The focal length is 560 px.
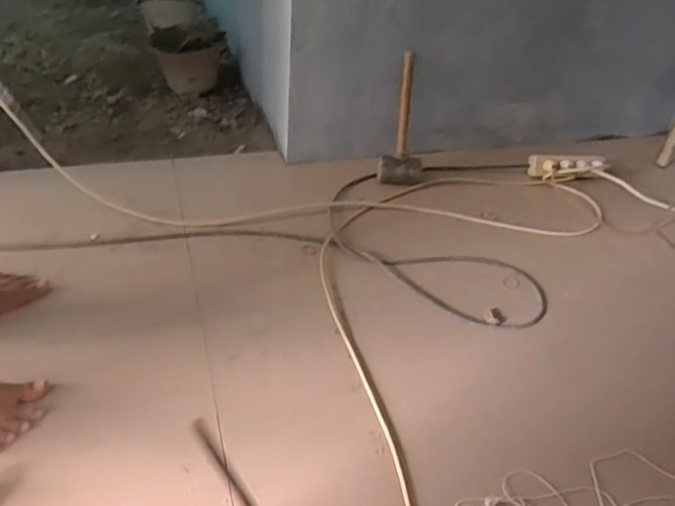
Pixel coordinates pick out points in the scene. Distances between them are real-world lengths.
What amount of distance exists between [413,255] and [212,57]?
999 millimetres

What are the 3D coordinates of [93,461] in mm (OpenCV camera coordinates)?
(-335, 288, 773)

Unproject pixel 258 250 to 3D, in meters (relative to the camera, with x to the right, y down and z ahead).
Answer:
(-0.164, -0.005, 1.166)

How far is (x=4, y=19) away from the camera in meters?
2.26

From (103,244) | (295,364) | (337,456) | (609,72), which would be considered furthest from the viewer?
(609,72)

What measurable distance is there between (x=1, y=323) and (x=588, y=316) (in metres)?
1.03

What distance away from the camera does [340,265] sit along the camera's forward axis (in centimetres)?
112.8

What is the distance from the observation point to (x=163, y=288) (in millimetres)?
1060

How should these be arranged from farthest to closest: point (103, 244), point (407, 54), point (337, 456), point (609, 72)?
point (609, 72)
point (407, 54)
point (103, 244)
point (337, 456)

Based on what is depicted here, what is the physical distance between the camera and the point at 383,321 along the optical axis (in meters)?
1.03

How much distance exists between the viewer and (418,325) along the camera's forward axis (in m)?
1.03

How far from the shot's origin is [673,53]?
1436 mm

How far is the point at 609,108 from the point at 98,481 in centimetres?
155.8

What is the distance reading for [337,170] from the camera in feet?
4.81

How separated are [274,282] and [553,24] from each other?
3.666 feet

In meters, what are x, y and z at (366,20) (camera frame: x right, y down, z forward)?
(0.066, -0.526, 1.270)

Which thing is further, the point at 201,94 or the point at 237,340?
the point at 201,94

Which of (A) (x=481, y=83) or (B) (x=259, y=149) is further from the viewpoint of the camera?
(B) (x=259, y=149)

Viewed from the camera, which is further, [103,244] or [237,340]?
[103,244]

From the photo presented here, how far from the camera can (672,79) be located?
1482 mm

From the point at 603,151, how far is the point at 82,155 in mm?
1480

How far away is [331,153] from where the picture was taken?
1.45 metres

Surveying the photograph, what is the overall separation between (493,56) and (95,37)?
1.58 meters
